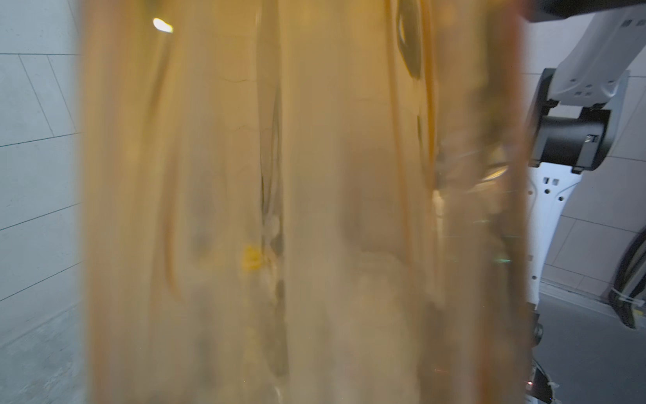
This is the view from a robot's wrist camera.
<question>30 centimetres — is the spot at pixel <59, 187> closer than that to the camera? Write 1 for yes and 0 for no.</question>
<answer>0</answer>
<question>30 centimetres — is the spot at pixel <52, 309> closer than that to the camera? Write 1 for yes and 0 for no.</question>
<answer>0</answer>
<question>32 centimetres — is the spot at pixel <16, 329> closer than that to the camera? Write 1 for yes and 0 for no.</question>
<answer>0</answer>
<question>20 centimetres — is the spot at pixel <572, 185> closer than that to the camera? Write 1 for yes and 0 for no.</question>
<answer>0</answer>
